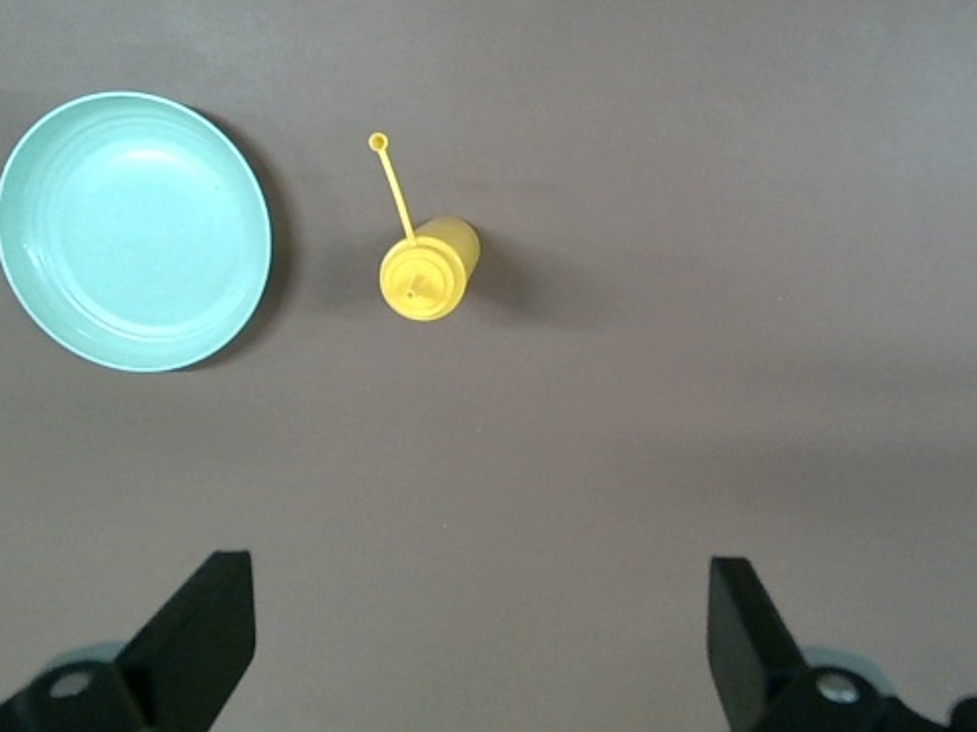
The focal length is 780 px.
to point at the yellow squeeze bottle located at (425,272) how must the gripper move in left right and up down
1.9 in to the left / 1.5 in up
How much does the wrist need to advance for the fingertips to be even with the yellow squeeze bottle located at (425,272)?
10.5 in
